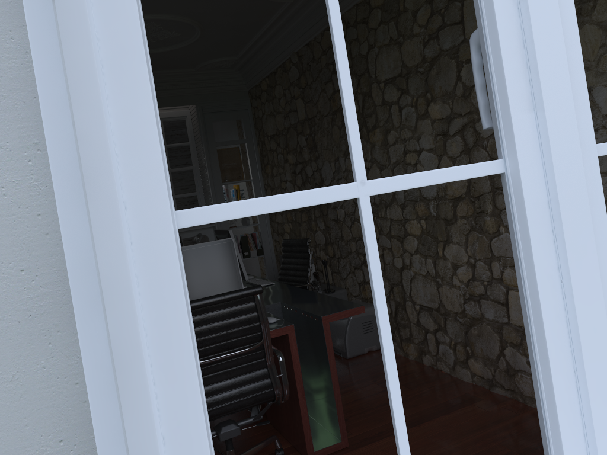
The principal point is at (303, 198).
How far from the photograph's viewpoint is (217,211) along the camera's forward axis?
67cm

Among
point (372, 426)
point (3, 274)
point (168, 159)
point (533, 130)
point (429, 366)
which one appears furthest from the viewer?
point (168, 159)

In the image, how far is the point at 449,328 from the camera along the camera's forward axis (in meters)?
3.57

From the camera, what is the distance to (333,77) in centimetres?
452

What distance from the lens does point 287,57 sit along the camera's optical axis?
5337mm

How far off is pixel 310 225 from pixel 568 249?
15.1 feet

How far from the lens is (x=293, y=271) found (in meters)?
4.56

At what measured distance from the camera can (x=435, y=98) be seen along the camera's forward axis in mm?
3343

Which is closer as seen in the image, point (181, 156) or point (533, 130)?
point (533, 130)

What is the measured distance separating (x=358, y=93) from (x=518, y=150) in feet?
11.3

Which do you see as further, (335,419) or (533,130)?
(335,419)

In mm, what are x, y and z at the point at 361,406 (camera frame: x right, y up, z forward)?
(373, -1334, 3356)

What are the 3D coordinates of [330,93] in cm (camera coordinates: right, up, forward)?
(24, 92, 463)

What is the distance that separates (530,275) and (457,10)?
2.57m

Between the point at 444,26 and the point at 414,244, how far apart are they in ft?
4.99

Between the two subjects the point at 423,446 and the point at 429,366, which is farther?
the point at 429,366

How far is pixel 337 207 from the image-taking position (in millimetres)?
4825

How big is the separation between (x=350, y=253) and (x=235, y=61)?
2.64 meters

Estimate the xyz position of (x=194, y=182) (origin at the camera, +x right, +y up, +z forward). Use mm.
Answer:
(-1372, 194, 6622)

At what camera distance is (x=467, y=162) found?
10.4 feet

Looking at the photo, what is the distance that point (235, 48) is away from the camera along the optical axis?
5.44m

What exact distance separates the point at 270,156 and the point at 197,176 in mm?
1033

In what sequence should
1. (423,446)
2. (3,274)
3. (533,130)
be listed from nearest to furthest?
(3,274) → (533,130) → (423,446)
